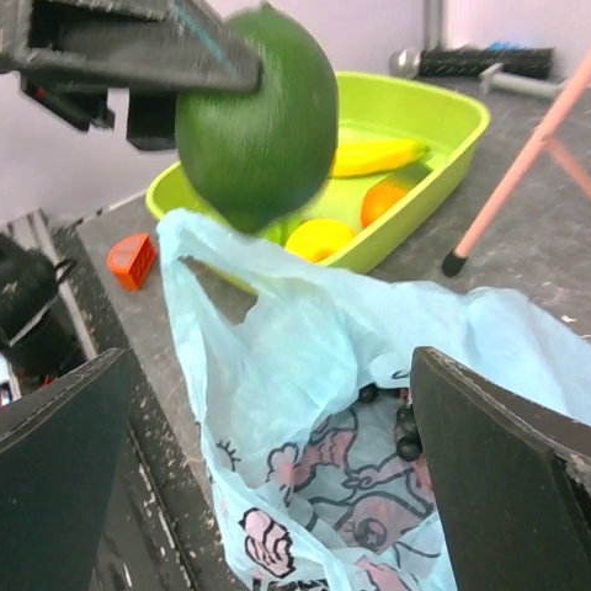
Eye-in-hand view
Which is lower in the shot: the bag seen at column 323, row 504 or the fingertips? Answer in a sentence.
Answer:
In the shot, the bag seen at column 323, row 504 appears lower than the fingertips.
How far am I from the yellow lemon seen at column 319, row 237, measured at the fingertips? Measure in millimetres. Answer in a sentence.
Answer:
From the fingertips, the distance to the yellow lemon seen at column 319, row 237 comes to 376 millimeters.
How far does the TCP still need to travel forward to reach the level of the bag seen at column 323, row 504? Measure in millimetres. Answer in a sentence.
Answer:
To be level with the bag, the gripper must still advance 50 millimeters.
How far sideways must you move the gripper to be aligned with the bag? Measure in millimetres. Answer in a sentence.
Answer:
To line the gripper up with the bag, it needs to move 37 millimeters to the right.
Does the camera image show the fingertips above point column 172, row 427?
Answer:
Yes.
